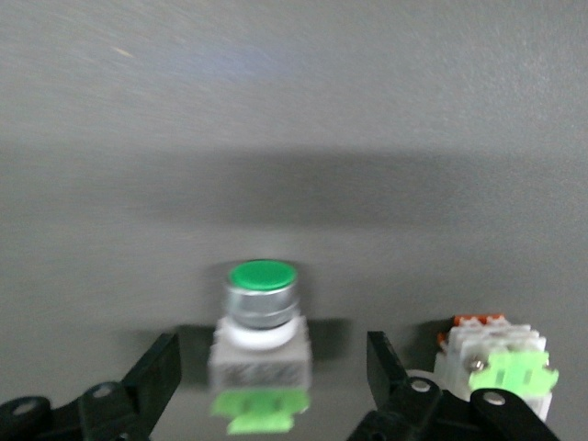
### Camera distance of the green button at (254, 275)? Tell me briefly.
The depth is 140mm.

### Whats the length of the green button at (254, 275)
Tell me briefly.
Estimated 26mm.

